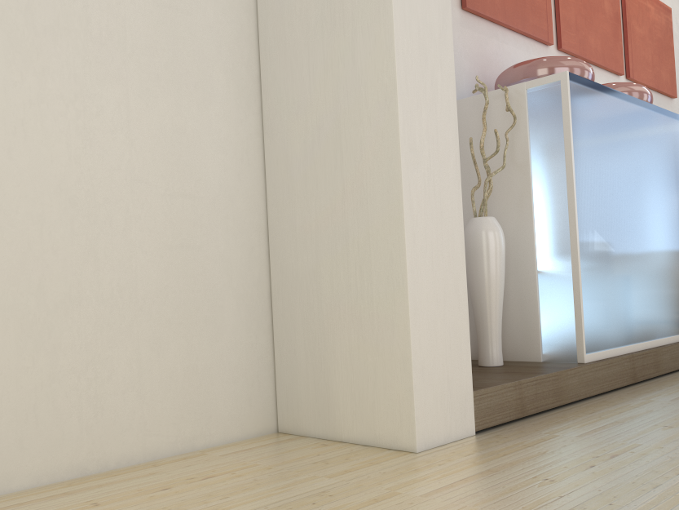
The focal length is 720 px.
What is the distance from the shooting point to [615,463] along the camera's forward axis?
2159 millimetres

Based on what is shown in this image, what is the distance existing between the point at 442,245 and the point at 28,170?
1414mm

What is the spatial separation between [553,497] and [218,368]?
137 centimetres

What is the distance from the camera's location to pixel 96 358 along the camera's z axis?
2.40m

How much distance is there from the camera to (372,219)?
257 centimetres

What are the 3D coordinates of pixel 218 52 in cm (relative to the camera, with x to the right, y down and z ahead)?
(-48, -80, 287)

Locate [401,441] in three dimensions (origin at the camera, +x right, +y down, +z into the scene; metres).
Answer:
(0.21, 0.64, 2.48)

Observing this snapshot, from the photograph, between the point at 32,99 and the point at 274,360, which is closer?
the point at 32,99

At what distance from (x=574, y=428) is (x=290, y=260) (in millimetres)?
1260

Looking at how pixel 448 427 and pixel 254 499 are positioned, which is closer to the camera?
pixel 254 499

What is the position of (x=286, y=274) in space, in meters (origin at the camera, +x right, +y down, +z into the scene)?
(-0.21, 0.08, 2.89)

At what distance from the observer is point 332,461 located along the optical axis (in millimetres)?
2373

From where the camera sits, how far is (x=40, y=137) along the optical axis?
2.33 m

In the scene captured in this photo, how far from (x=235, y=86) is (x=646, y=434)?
203 cm

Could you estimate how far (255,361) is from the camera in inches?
114

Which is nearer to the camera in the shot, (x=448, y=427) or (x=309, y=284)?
(x=448, y=427)

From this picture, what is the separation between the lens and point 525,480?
203cm

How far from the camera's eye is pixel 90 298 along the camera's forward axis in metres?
2.40

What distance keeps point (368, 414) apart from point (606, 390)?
150 cm

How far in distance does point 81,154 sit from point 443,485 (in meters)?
1.57

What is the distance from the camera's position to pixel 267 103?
2.97 m

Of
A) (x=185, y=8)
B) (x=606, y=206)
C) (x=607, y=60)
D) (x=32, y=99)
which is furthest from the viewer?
(x=607, y=60)

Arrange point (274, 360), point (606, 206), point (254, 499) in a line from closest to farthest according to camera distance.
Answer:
point (254, 499) < point (274, 360) < point (606, 206)
